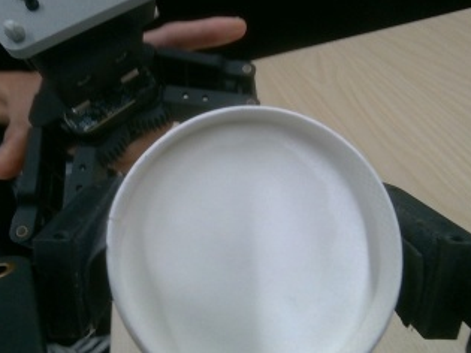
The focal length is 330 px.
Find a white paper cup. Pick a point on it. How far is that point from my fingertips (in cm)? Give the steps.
Where the fingertips would meet: at (232, 192), depth ≈ 11.2 cm
White paper cup: at (254, 252), depth ≈ 7.6 cm
Ahead = object depth − fingertip depth = 7.6 − 11.2 = -3.6 cm
Right of the fingertips ≈ 0.2 cm
Down from the fingertips ≈ 1.2 cm
Total distance = √(ahead² + right² + down²) = √((-3.6)² + 0.2² + 1.2²) = 3.8 cm
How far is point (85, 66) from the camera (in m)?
0.125
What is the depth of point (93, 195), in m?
0.083
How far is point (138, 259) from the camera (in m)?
0.074
